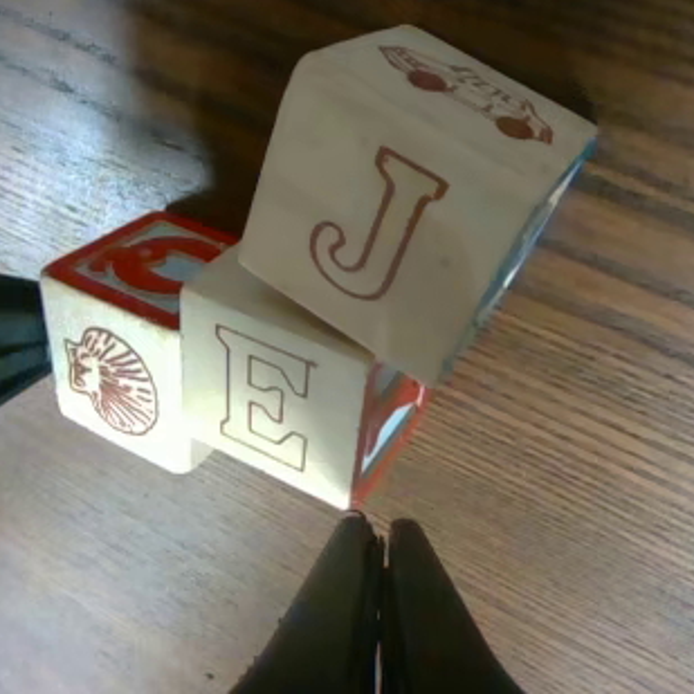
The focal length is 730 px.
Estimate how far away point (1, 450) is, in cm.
21.6
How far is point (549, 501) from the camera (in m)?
0.128
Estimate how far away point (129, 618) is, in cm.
22.4
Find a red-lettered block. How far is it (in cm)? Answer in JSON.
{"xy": [115, 281], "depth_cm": 11.7}
